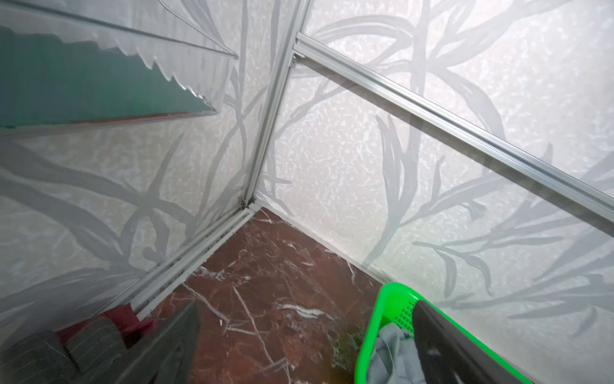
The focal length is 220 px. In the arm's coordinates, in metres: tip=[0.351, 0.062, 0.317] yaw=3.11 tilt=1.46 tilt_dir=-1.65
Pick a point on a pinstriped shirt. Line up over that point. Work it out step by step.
Pinstriped shirt: pixel (92, 341)
Going straight down, the gripper lands: below the picture
Gap right in the picture ≈ -0.151 m
Gap up in the picture ≈ 0.065 m
Picture right, in the arm's axes = (cos(yaw), sin(yaw)) = (cos(3.11), sin(3.11)) = (-1.000, 0.032)
Picture up, in the arm's axes = (-sin(yaw), cos(yaw)) = (-0.032, -1.000)
Move = gap right × picture right + gap up × picture up = -0.151 × (-1.000, 0.032) + 0.065 × (-0.032, -1.000) = (0.149, -0.070) m
Goal = tip + move = (0.351, 0.062) + (0.149, -0.070) = (0.500, -0.008) m
Distance to move = √(0.149² + (-0.070)²) = 0.165 m
Already lined up (within 0.02 m)? 0.165 ≥ 0.02, so no
